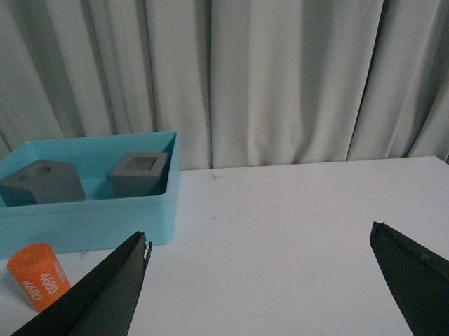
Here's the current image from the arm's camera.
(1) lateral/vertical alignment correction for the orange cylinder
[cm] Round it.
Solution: left 23cm and down 19cm
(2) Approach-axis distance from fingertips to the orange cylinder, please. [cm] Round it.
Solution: 14cm
